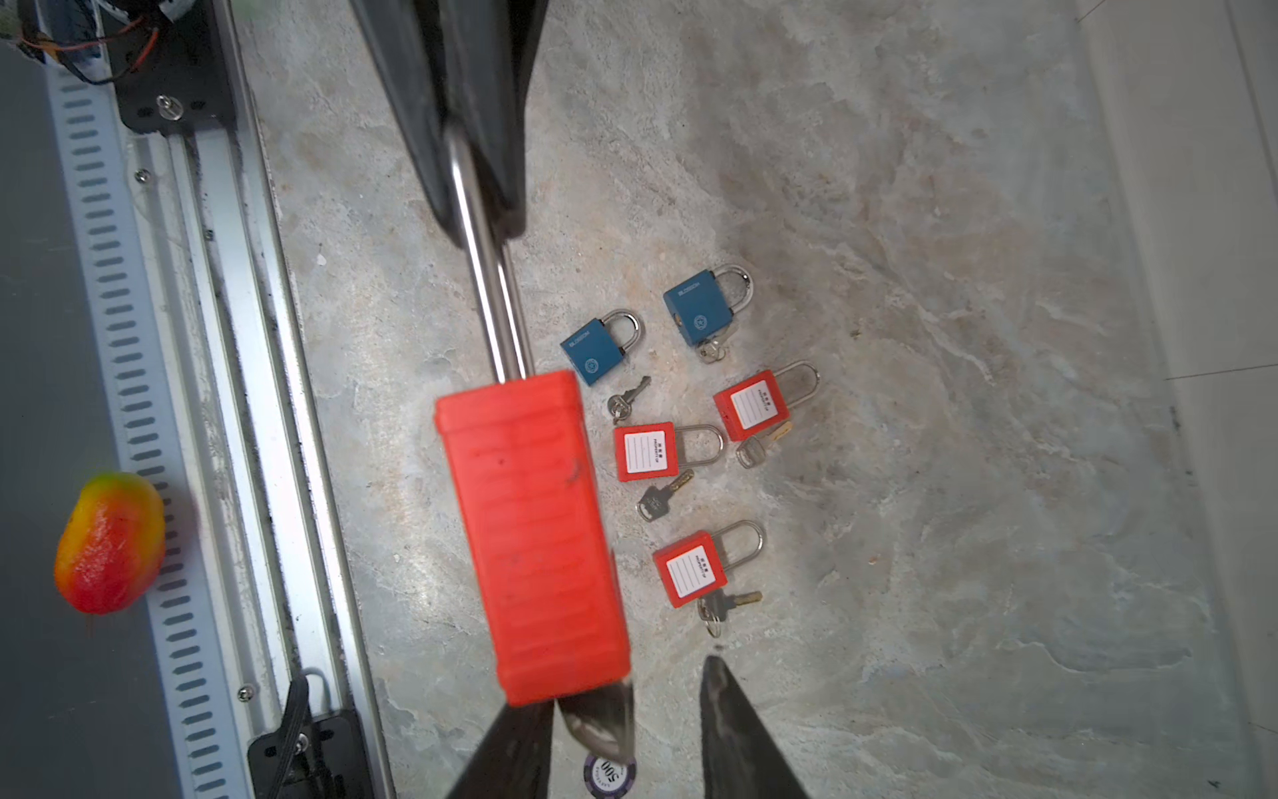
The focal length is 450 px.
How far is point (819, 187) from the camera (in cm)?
38.4
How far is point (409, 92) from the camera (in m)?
0.06
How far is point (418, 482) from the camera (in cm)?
34.3
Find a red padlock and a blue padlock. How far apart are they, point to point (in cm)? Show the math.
Red padlock: at (694, 564), depth ≈ 34.0 cm
Blue padlock: at (596, 353), depth ≈ 34.6 cm
Difference across the image ≈ 16.7 cm
Depth difference = 34.6 − 34.0 = 0.6 cm
Total distance = √(difference across the image² + depth difference²) = √(16.7² + 0.6²) = 16.7 cm
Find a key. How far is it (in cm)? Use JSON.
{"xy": [654, 503], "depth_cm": 35.8}
